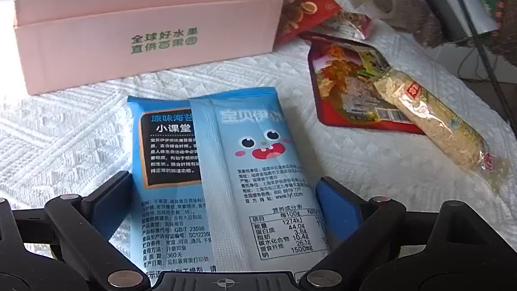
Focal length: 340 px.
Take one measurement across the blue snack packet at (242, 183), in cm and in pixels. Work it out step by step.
Real size ≈ 7.2 cm
Endpoints: (136, 185), (306, 182)
Size in the image = √((306 − 136)² + (185 − 182)²) = 170 px
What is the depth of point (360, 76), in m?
0.254
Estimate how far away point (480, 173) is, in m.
0.192
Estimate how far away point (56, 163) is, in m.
0.159
